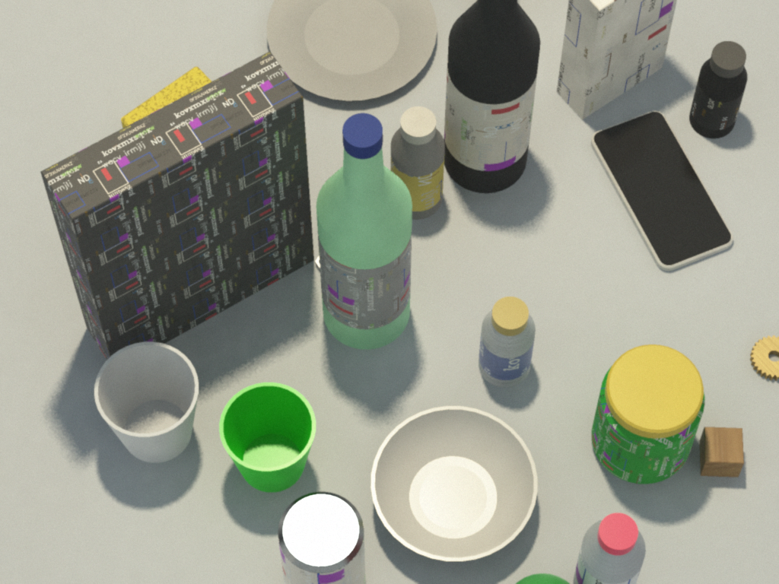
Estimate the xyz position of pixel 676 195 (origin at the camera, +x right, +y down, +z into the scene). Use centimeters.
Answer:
(25.6, -8.6, 185.6)

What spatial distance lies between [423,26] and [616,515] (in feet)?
1.82

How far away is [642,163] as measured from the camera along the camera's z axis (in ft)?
6.14

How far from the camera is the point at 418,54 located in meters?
1.92

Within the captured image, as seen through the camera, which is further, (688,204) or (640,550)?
(688,204)

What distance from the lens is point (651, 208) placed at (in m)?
1.85

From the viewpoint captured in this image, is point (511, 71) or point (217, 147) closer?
point (217, 147)

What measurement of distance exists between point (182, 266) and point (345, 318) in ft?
0.48

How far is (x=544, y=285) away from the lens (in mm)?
1824

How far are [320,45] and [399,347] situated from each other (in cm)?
31.7

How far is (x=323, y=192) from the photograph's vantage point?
5.370ft

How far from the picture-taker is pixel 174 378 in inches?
68.25

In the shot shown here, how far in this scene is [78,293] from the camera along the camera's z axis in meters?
1.73

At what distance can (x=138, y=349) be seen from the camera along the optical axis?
170.6 cm

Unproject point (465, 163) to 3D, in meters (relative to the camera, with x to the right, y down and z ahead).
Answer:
(0.067, -0.113, 1.829)

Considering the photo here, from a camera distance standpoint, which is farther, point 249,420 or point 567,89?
point 567,89

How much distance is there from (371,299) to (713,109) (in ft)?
1.22
